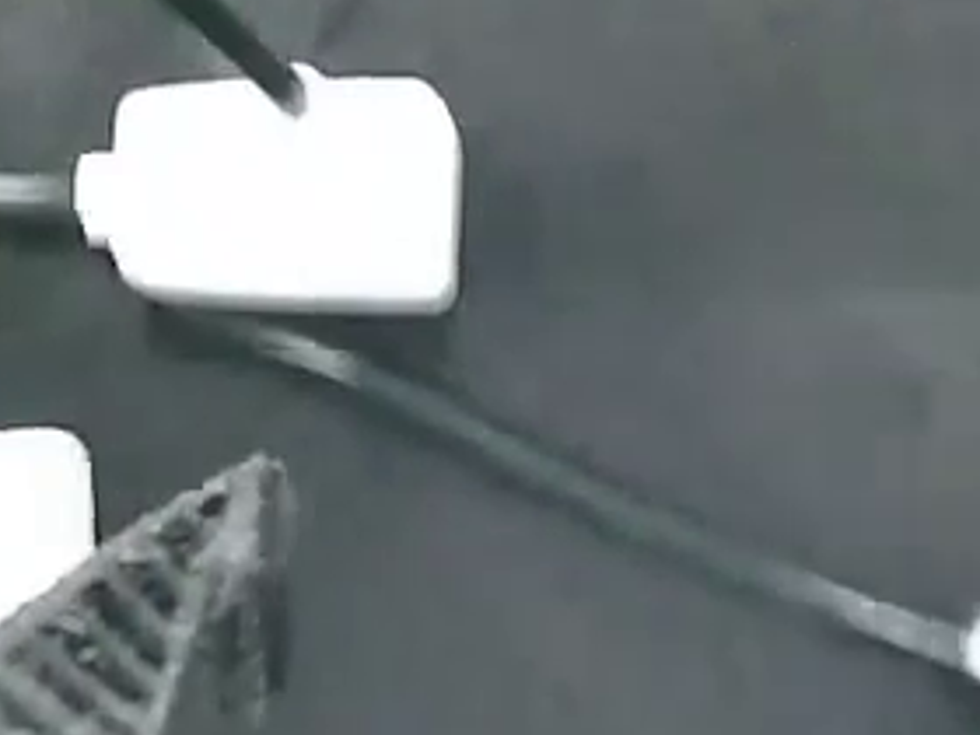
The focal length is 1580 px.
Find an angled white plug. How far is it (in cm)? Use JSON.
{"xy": [229, 201], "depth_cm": 23.2}
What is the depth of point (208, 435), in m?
0.249
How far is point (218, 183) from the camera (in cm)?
23.2
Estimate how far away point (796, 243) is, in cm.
23.9
